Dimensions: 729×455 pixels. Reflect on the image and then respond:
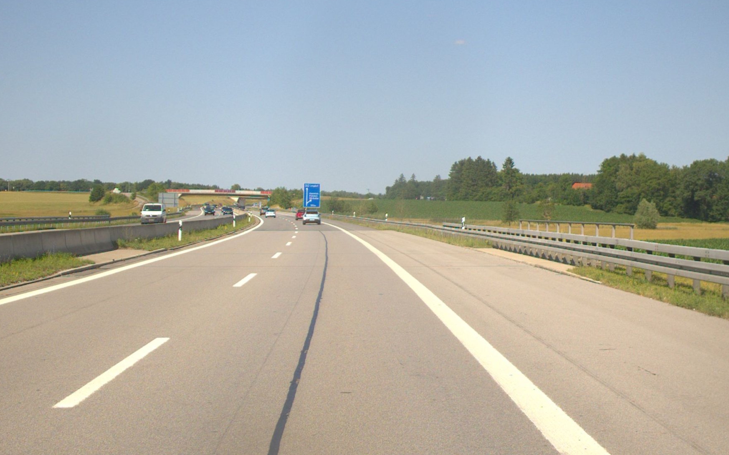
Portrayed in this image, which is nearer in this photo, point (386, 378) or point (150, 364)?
point (386, 378)

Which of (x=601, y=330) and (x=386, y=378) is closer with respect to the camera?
(x=386, y=378)

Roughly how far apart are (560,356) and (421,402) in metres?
3.92

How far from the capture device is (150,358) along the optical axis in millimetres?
14928

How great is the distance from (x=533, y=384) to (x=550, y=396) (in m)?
0.39

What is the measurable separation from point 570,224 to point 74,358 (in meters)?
33.4

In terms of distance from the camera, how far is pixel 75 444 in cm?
933

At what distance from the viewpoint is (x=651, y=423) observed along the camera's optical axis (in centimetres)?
1029

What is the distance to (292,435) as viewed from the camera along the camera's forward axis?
9.66m

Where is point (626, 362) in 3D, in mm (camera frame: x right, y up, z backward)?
(2625, -1350, -14337)

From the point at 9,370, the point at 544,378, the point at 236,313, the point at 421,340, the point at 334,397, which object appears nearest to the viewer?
the point at 334,397

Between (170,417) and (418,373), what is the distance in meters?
3.37

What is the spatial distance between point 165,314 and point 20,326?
2407 mm

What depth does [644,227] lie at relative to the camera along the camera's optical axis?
116 ft

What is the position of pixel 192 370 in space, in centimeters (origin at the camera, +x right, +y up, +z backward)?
(-164, -135, -1364)

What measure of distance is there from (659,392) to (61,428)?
198 inches

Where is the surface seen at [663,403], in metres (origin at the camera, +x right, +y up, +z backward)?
(2.37, -1.39, -11.33)

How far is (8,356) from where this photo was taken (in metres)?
14.9

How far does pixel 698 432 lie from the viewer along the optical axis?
32.4 feet

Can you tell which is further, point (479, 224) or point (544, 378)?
point (479, 224)

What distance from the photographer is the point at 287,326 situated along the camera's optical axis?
18766mm

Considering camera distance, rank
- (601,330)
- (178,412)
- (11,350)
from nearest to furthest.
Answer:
1. (178,412)
2. (11,350)
3. (601,330)

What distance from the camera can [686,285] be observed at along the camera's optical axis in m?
27.1
